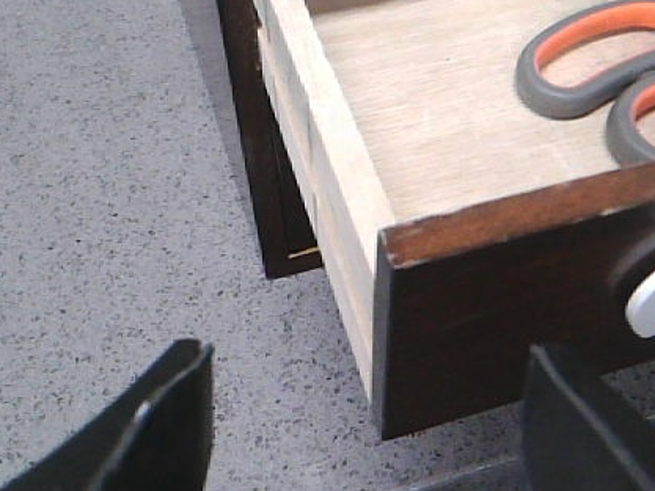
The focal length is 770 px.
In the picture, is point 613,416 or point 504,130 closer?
point 613,416

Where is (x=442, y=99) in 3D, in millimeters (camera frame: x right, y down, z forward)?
(41, -52, 269)

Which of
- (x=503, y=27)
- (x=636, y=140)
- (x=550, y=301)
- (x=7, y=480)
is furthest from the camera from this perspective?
(x=7, y=480)

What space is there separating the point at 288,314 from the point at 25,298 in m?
0.122

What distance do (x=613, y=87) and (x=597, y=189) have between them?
0.133 metres

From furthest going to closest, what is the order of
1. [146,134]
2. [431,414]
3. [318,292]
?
[146,134] → [318,292] → [431,414]

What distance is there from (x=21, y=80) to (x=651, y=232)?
416mm

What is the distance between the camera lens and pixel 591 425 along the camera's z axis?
0.089 m

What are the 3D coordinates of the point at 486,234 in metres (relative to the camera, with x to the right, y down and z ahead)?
(0.029, -0.002, 0.141)

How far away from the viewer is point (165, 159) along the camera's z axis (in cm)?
42.4

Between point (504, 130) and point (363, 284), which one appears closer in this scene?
point (363, 284)

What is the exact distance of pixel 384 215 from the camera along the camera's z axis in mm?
166

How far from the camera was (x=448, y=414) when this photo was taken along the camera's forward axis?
0.194 metres

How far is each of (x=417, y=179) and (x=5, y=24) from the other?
0.374m

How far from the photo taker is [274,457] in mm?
316

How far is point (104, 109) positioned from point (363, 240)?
1.081ft

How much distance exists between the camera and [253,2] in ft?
0.839

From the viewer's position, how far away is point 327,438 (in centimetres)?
32.0

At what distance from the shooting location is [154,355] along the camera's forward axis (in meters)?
0.348

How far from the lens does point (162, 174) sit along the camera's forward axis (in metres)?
0.416

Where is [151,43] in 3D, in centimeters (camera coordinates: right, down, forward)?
(-11.2, -12.9, 49.1)

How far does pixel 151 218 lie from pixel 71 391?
96 millimetres

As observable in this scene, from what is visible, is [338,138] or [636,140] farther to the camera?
[636,140]
